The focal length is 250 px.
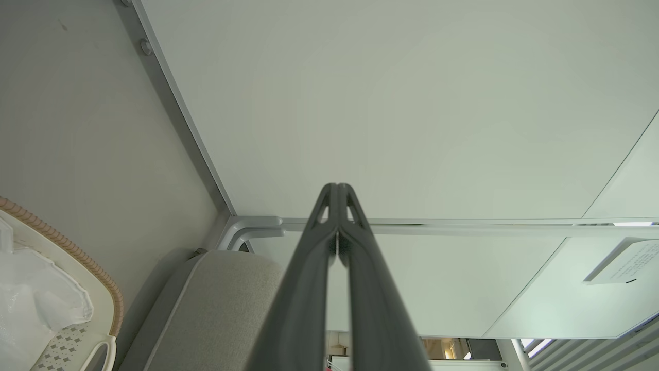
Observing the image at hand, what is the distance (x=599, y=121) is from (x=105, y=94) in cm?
119.2

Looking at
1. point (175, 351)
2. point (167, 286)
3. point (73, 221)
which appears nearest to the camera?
point (73, 221)

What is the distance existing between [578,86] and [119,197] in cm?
110.0

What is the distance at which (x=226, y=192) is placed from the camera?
818 mm

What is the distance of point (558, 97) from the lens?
1.902 ft

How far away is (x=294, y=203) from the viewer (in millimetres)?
831

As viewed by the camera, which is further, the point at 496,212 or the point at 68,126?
the point at 496,212

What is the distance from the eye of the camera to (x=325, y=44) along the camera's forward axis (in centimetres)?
54.7

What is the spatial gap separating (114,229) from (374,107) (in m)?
0.664

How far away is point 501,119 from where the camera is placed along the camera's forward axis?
621mm

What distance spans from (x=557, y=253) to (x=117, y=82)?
1406 mm

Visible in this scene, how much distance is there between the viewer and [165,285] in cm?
67.5

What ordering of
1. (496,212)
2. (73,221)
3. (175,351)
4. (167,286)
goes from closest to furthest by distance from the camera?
1. (73,221)
2. (175,351)
3. (167,286)
4. (496,212)

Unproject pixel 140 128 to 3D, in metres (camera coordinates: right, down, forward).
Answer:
(-0.486, -0.175, 0.624)

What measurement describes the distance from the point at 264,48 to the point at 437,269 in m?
0.933

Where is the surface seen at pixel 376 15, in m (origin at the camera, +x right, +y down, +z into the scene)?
(0.094, -0.374, 0.507)

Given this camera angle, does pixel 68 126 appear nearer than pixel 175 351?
Yes

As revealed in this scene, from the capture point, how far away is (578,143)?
2.113 feet

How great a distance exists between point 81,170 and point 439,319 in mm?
1413

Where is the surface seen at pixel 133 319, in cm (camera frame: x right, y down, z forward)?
(-46.3, 29.0, 56.3)

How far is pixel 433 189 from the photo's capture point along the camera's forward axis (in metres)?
0.764

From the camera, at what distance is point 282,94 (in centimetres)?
61.7

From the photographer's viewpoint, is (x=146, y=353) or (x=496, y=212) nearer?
(x=146, y=353)
